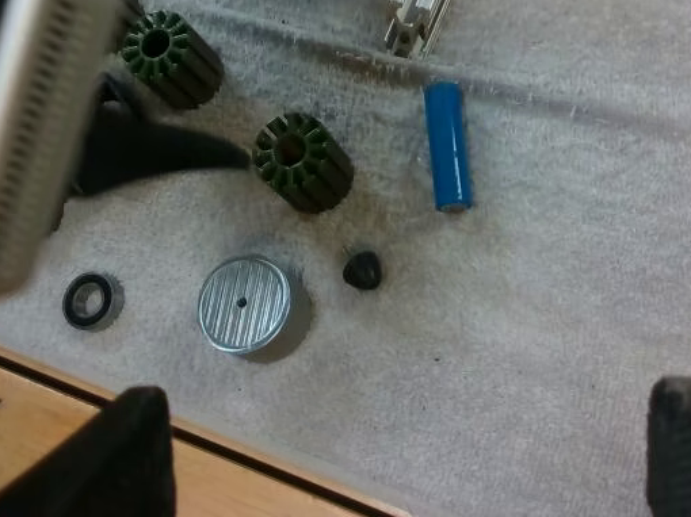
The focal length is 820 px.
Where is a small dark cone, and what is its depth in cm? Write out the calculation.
Position in the image: (362, 268)
Opposite edges: (363, 248), (363, 290)
Size in pixels = 290 − 248 = 42 px
Real size ≈ 2.0 cm
Distance = focal length × real size / size in pixels = 820 × 2.0 / 42 = 39.0 cm
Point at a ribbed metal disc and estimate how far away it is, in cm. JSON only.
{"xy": [245, 303], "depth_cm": 39.4}
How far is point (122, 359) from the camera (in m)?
0.434
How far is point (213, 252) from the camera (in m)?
0.438
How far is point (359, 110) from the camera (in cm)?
43.9
